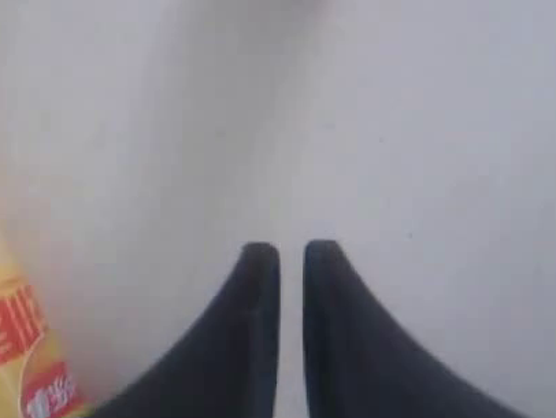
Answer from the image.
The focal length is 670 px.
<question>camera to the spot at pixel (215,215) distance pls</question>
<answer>Around 32.6 centimetres.</answer>
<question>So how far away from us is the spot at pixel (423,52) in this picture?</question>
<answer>Around 32.1 centimetres.</answer>
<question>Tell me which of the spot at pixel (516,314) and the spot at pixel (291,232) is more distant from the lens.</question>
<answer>The spot at pixel (291,232).</answer>
